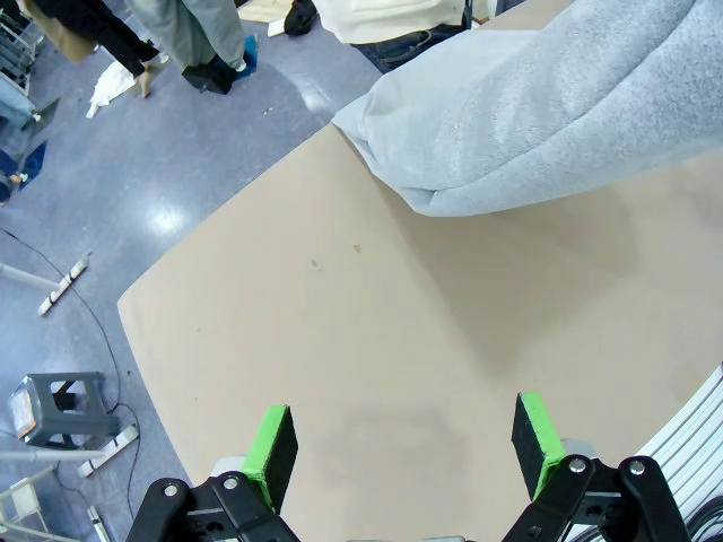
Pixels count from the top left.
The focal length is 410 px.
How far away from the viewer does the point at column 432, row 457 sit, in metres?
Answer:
0.419
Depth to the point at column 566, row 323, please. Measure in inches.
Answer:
16.4
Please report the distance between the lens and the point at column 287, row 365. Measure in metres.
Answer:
0.489
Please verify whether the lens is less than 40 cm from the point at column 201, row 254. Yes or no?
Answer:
no
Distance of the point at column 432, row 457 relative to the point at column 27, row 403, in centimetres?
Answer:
164.4
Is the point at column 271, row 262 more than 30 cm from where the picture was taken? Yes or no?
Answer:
yes
